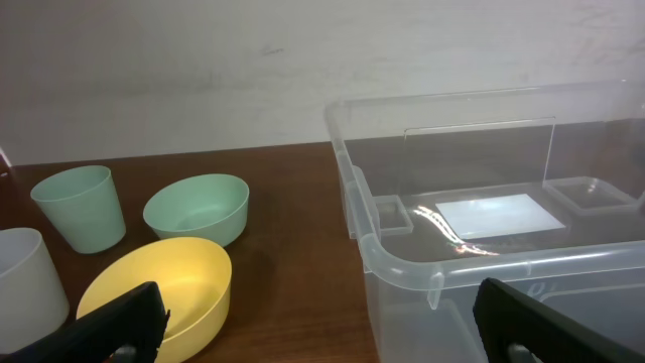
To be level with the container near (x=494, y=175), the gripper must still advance 325 mm.
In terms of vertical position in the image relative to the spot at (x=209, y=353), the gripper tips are further up.
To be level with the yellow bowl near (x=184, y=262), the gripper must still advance 179 mm.
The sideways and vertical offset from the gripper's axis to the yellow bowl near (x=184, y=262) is 135 mm left and 137 mm down.
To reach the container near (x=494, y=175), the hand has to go right.
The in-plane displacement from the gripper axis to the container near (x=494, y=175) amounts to 228 mm right and 112 mm down.
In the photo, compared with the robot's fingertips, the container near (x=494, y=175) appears higher.
